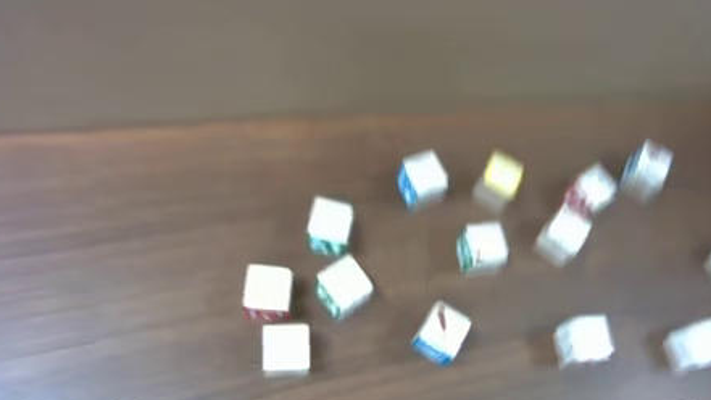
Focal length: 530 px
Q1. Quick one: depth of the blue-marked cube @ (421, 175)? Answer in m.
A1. 0.420 metres

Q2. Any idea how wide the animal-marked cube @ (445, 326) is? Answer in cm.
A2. 3.2 centimetres

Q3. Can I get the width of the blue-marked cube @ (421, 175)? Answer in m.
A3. 0.041 metres

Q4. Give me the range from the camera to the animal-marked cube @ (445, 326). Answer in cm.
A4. 37.3 centimetres

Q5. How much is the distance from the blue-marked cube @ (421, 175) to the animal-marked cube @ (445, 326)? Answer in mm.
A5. 125 millimetres

